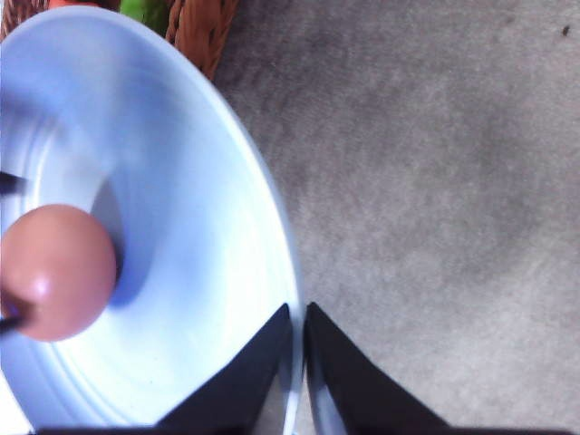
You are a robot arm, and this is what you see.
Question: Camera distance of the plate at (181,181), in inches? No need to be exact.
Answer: 6 inches

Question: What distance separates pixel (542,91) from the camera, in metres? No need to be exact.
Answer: 0.18 metres

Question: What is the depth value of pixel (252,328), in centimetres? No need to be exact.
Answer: 14 centimetres

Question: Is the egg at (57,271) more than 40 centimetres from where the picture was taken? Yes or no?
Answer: No

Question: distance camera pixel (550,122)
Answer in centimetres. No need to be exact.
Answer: 18 centimetres

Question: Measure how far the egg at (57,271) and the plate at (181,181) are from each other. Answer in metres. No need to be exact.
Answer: 0.06 metres

